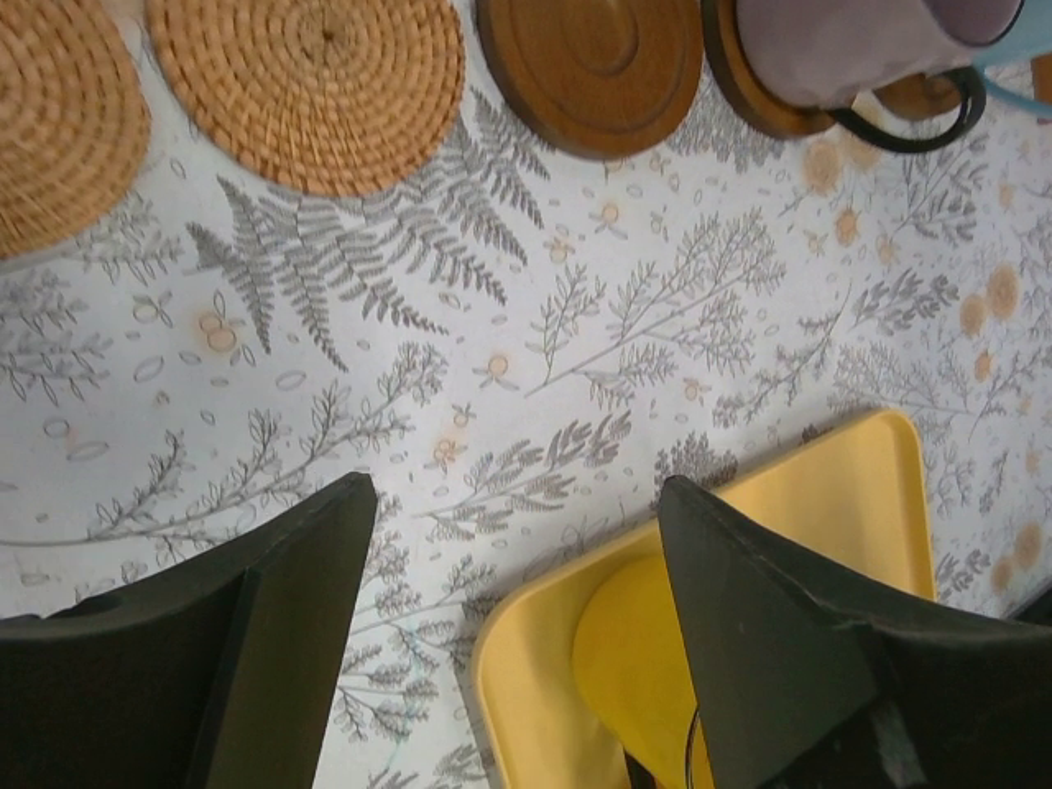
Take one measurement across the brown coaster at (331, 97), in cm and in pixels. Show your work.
True size: about 9.7 cm
Edges: (179, 97), (459, 97)
Apparent size = 459 - 179 = 280 px
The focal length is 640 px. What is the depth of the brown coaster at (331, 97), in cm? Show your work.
Depth = focal length * true size / apparent size = 640 * 9.7 / 280 = 22.2 cm
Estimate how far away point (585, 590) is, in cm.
29.3
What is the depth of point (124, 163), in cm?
19.8
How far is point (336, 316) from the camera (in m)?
0.237
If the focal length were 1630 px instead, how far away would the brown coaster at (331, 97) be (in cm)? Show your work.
Depth = focal length * true size / apparent size = 1630 * 9.7 / 280 = 56.5 cm
